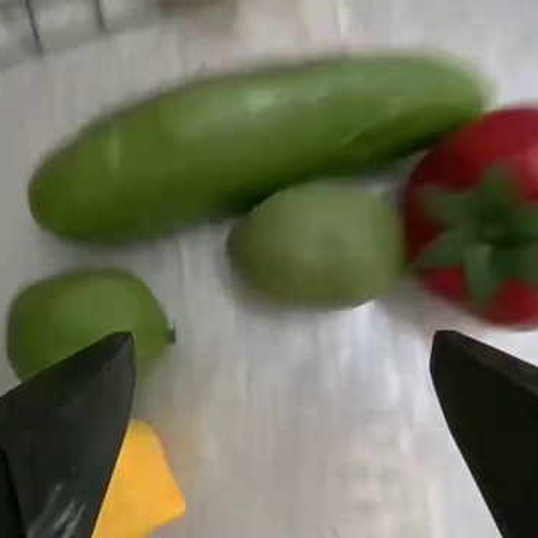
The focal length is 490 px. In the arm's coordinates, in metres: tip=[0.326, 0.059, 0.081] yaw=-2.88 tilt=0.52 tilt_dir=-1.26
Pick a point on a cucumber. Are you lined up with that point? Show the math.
Cucumber: pixel (248, 138)
Spot straight below the gripper: (271, 353)
Error right in the image ≈ -0.008 m
Error up in the image ≈ 0.070 m
Image right, in the arm's axes = (cos(yaw), sin(yaw)) = (cos(-2.88), sin(-2.88)) = (-0.966, -0.259)
Image up, in the arm's axes = (-sin(yaw), cos(yaw)) = (0.259, -0.966)
Move = error right × image right + error up × image up = -0.008 × (-0.966, -0.259) + 0.070 × (0.259, -0.966) = (0.026, -0.066) m
Goal = tip + move = (0.326, 0.059) + (0.026, -0.066) = (0.352, -0.007) m
Length of the move = √(0.026² + (-0.066)²) = 0.071 m
Lined up (within 0.02 m)? 0.071 ≥ 0.02, so no
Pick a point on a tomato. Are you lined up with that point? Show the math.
Tomato: pixel (529, 211)
Spot straight below the gripper: (271, 353)
Error right in the image ≈ 0.070 m
Error up in the image ≈ 0.039 m
Image right, in the arm's axes = (cos(yaw), sin(yaw)) = (cos(-2.88), sin(-2.88)) = (-0.966, -0.259)
Image up, in the arm's axes = (-sin(yaw), cos(yaw)) = (0.259, -0.966)
Move = error right × image right + error up × image up = 0.070 × (-0.966, -0.259) + 0.039 × (0.259, -0.966) = (-0.058, -0.056) m
Goal = tip + move = (0.326, 0.059) + (-0.058, -0.056) = (0.268, 0.003) m
Length of the move = √((-0.058)² + (-0.056)²) = 0.081 m
Lined up (within 0.02 m)? 0.081 ≥ 0.02, so no
